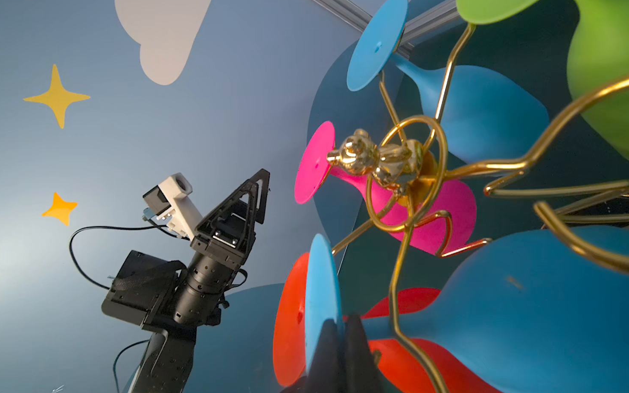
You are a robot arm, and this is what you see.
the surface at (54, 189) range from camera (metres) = 0.623
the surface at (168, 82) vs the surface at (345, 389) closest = surface at (345, 389)
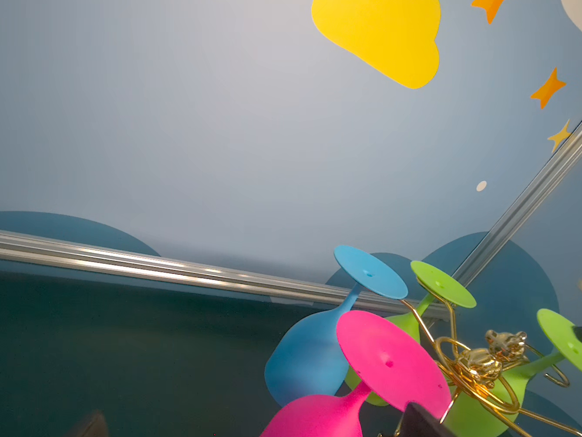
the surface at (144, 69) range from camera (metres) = 0.399
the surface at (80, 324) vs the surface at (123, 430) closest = surface at (123, 430)
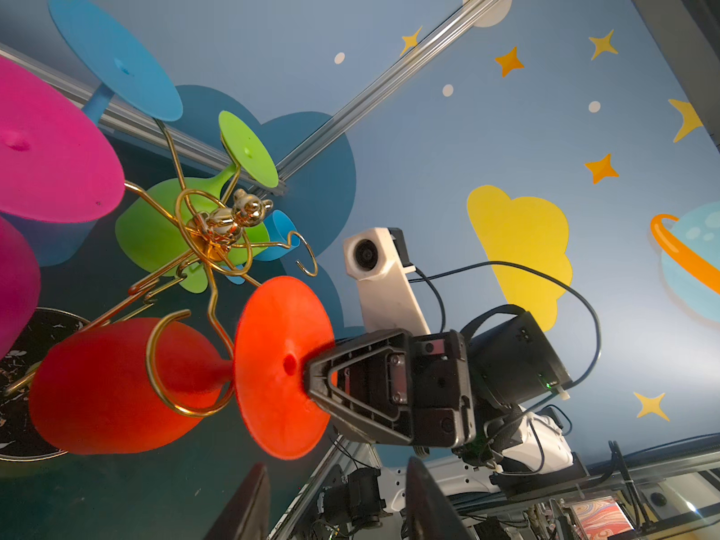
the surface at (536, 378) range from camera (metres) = 0.230
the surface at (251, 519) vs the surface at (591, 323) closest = surface at (251, 519)
